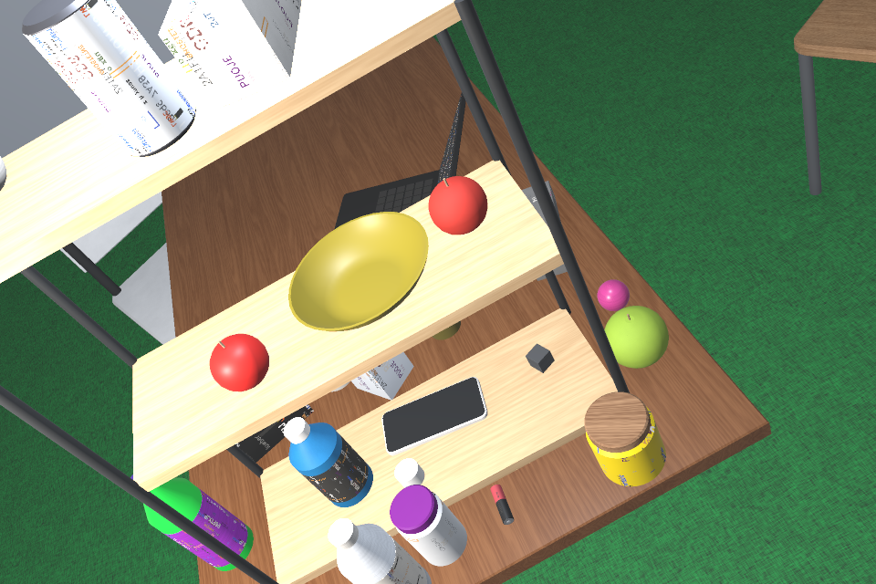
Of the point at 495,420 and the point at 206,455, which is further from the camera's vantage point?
the point at 495,420

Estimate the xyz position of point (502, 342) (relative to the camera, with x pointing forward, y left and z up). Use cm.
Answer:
(110.5, -9.2, -7.3)

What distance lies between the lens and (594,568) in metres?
1.59

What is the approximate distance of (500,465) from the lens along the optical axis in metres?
0.97

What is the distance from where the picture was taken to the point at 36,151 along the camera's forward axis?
718 millimetres

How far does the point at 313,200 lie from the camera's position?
1.57 meters

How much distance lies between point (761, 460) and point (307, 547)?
1.02 meters

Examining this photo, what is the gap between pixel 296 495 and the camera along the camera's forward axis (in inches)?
42.29

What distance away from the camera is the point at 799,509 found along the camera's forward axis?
4.935 feet

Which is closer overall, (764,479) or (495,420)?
(495,420)

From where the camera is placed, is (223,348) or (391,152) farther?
(391,152)

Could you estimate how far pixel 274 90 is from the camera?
60.0 cm

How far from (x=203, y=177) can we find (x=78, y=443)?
1177 mm

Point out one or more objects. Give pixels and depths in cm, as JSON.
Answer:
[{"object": "can", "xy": [111, 71], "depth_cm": 55.8}]

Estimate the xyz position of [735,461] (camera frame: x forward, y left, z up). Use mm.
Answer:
(1617, -623, -355)

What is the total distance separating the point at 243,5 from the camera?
0.56m

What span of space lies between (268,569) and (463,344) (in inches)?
16.26

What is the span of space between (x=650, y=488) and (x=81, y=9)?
745 millimetres
